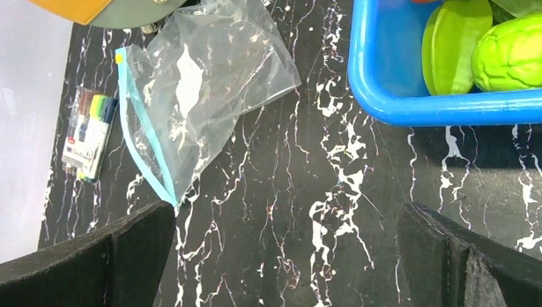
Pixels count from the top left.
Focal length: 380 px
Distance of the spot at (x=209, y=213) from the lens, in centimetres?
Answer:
49.3
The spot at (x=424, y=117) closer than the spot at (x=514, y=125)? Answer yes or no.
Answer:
yes
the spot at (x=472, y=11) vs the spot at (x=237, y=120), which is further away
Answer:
spot at (x=237, y=120)
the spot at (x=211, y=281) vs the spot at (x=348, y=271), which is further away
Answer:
spot at (x=211, y=281)
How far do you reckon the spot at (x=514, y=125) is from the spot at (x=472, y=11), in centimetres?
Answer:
10.1
